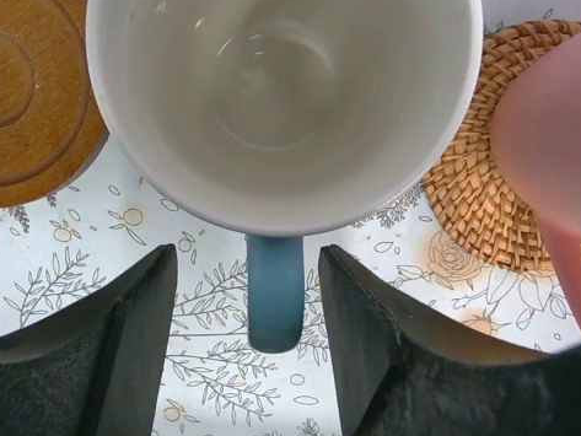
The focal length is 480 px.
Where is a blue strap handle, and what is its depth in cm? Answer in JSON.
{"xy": [276, 291], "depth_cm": 11.3}
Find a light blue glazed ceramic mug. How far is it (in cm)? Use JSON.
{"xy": [283, 57], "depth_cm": 19.3}
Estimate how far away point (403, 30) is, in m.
0.118
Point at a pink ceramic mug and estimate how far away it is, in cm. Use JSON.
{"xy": [565, 130], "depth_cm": 13.7}
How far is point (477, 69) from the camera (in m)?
0.096
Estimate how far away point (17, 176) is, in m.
0.205
